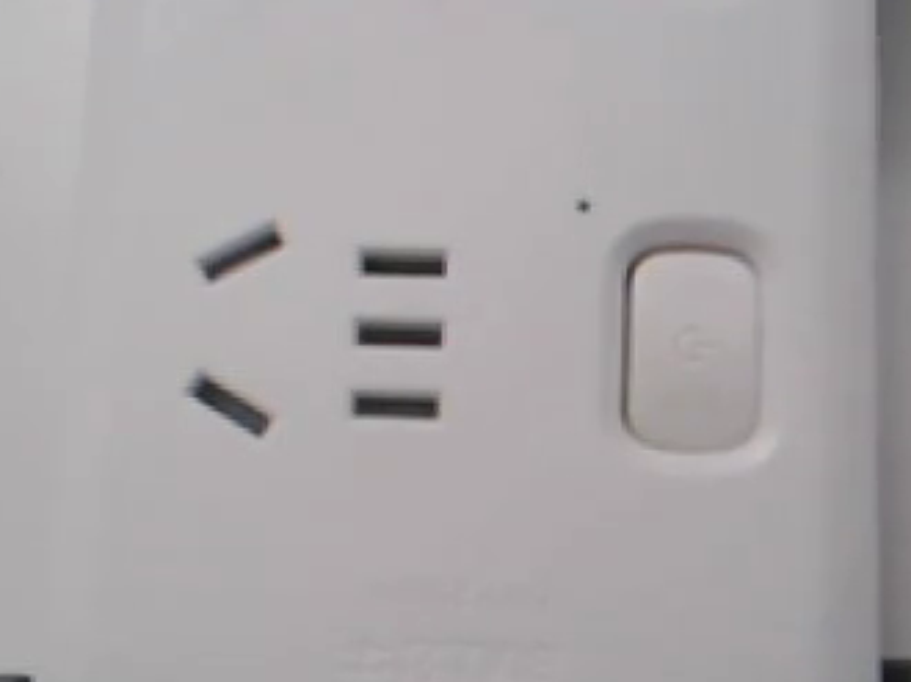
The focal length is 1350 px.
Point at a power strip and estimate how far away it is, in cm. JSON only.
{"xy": [462, 619], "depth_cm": 10.9}
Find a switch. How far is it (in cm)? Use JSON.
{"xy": [691, 299], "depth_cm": 11.4}
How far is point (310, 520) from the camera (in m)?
0.111
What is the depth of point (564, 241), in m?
0.115
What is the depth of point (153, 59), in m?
0.120
